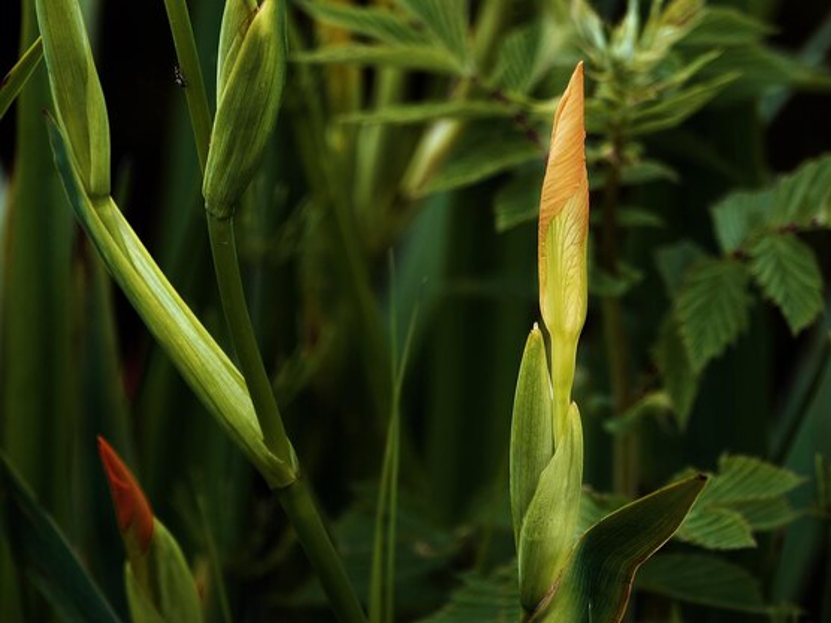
**the flower bud @ 565,218 broader than 0.02 m
Format: JSON**
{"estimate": false}

**For my lab report, what is the width of the green bud sheath @ 528,429, in metres? Format: JSON**
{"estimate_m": 0.009}

**Where along the depth axis is the green bud sheath @ 528,429, counting from the camera, in metres? Format: JSON**
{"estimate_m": 0.433}

